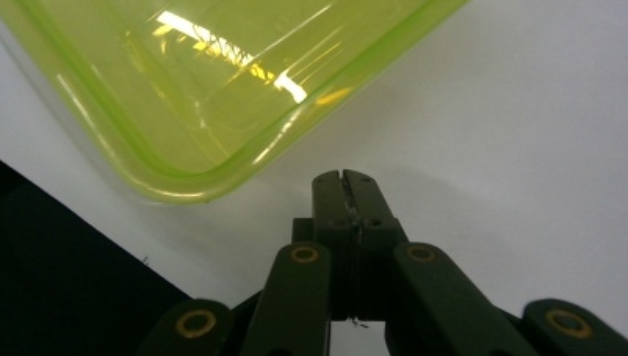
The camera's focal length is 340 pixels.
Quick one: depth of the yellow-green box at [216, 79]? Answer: 15.3 centimeters.
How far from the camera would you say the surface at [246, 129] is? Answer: 14.8 centimeters.
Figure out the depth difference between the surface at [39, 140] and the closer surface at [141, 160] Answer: 2.3 centimeters.
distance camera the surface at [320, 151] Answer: 16.3 centimeters.
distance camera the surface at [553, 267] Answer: 16.1 centimeters.
